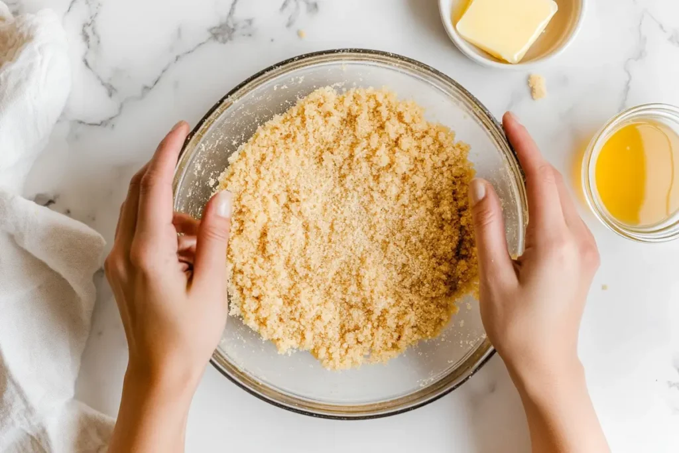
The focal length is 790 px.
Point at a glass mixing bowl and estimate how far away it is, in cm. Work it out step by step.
Pixel: (420, 359)
Edge pixels: (339, 52), (366, 416)
Span in the image = sqrt((366 - 339)^2 + (416 - 52)^2) = 365 px
Real span ≈ 25.0 cm
Depth = focal length * real span / span in the image = 790 * 25.0 / 365 = 54.1 cm
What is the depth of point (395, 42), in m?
0.563
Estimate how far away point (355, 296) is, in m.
0.522
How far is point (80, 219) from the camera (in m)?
0.565
